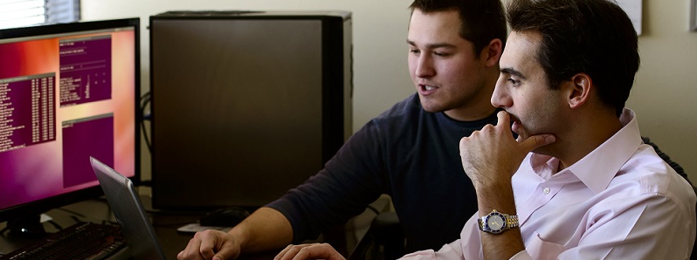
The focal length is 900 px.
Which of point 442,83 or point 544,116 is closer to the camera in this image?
point 544,116

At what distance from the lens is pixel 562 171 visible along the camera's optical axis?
5.07ft

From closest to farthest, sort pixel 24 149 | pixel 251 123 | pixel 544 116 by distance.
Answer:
pixel 544 116 → pixel 24 149 → pixel 251 123

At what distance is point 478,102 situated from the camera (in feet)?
6.74

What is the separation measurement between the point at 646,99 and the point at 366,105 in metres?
0.75

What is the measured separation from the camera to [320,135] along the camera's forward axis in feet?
7.15

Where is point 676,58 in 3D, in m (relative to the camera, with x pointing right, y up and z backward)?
(0.84, 0.18, -2.29)

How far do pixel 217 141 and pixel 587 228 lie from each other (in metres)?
1.04

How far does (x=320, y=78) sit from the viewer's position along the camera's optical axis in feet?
7.07

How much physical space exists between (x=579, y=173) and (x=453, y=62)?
0.58 m

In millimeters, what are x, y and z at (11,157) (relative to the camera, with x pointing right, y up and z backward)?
(-679, -56, -1827)

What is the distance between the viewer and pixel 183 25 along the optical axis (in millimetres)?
2173

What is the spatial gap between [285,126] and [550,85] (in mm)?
845

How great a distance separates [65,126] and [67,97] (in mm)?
63

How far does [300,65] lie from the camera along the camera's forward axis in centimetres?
215

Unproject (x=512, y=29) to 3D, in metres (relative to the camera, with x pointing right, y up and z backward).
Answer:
(0.29, 0.18, -1.59)

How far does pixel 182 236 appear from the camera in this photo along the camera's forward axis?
203 cm

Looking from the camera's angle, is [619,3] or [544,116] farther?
[619,3]

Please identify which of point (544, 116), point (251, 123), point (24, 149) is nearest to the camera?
point (544, 116)

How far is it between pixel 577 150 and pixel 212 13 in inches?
41.7

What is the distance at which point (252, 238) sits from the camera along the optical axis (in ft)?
6.08

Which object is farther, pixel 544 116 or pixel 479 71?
pixel 479 71

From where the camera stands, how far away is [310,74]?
216 centimetres
